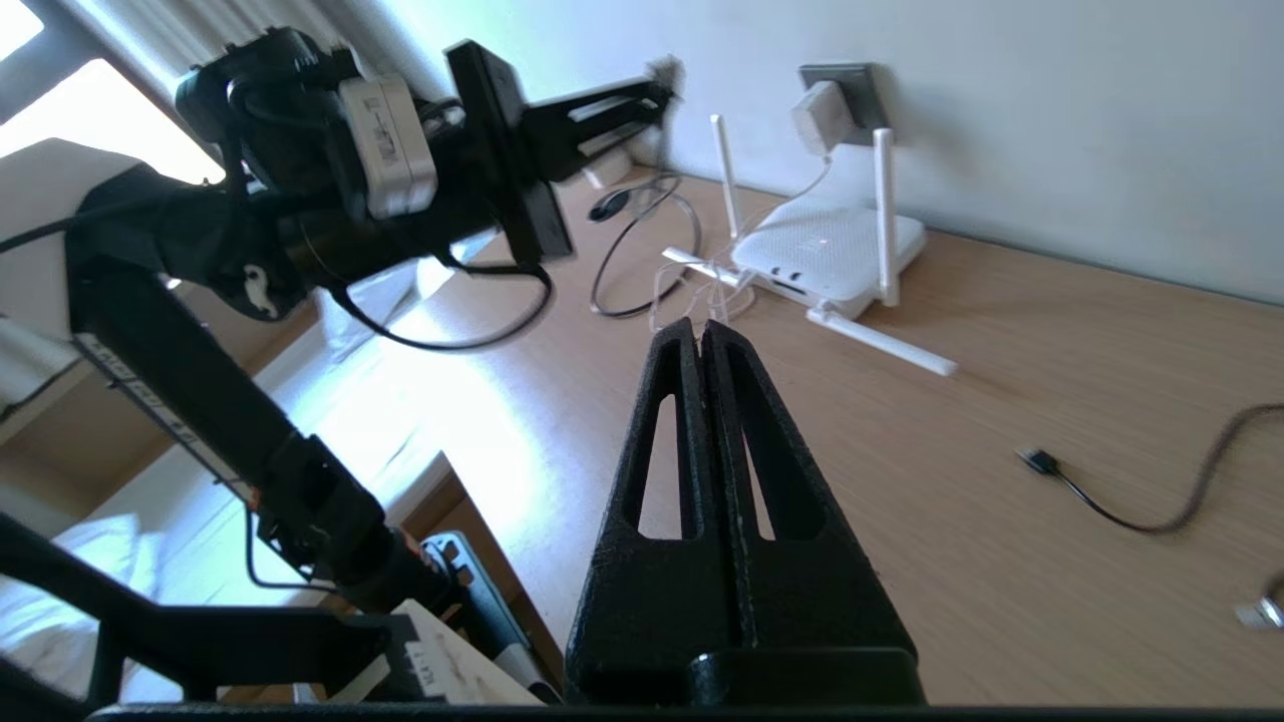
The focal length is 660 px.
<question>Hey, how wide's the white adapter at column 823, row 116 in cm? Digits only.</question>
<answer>5.2</answer>
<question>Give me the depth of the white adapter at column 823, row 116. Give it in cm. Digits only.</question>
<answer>62.8</answer>
